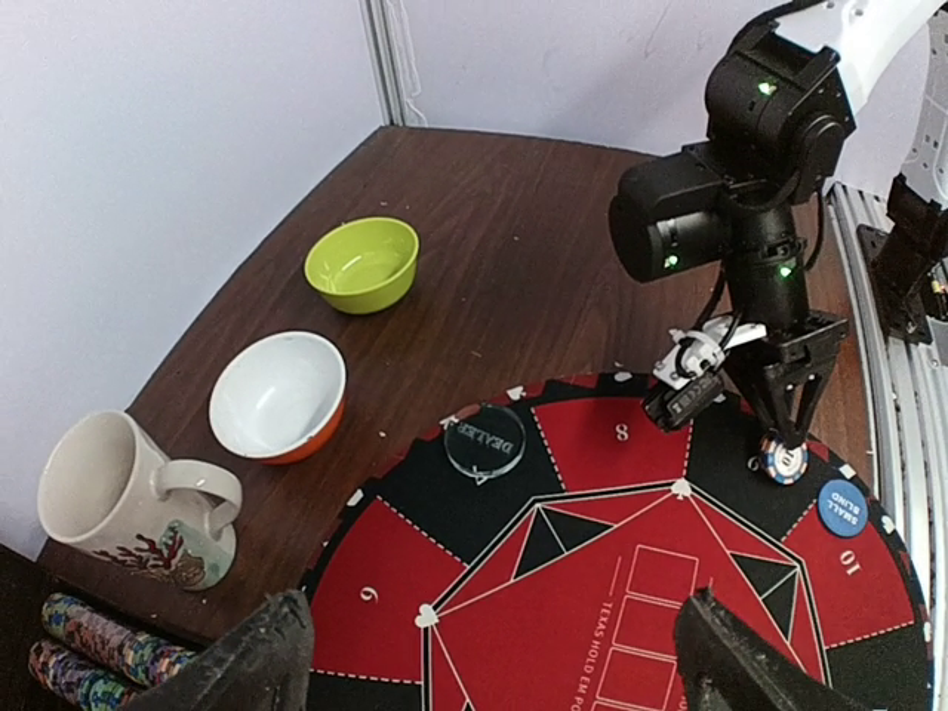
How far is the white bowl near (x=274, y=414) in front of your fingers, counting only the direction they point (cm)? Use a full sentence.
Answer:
Depth-wise, along the approach, the white bowl near (x=274, y=414) lies in front of the fingers by 27.4 cm.
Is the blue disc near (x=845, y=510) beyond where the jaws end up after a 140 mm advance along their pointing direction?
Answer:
Yes.
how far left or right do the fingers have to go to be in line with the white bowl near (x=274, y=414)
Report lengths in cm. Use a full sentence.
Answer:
For the fingers to line up with the white bowl near (x=274, y=414), the hand should shift 18.5 cm to the left.
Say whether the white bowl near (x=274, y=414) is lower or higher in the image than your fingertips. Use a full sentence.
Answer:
The white bowl near (x=274, y=414) is higher in the image.
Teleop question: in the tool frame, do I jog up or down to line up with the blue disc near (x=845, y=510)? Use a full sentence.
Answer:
For pointing at the blue disc near (x=845, y=510), the required vertical shift in the end effector's frame is down.
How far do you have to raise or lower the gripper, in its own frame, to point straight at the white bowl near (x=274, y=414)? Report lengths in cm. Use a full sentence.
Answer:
The up/down move of the end effector in its own frame that lines it up with the white bowl near (x=274, y=414) is 11.1 cm down.
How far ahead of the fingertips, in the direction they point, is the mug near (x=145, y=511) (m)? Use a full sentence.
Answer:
The approach-axis offset between the TCP and the mug near (x=145, y=511) is 0.113 m.
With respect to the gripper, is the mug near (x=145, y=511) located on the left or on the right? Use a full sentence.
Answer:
Aligning the TCP with the mug near (x=145, y=511) requires a shift to the left.
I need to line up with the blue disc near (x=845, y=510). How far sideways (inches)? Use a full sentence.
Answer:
The off-center distance of the blue disc near (x=845, y=510) from the gripper centerline is 10.8 in to the right.
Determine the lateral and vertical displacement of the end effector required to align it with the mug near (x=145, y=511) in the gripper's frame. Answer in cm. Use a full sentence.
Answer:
The in-plane displacement from the gripper axis to the mug near (x=145, y=511) amounts to 20.2 cm to the left and 8.7 cm down.
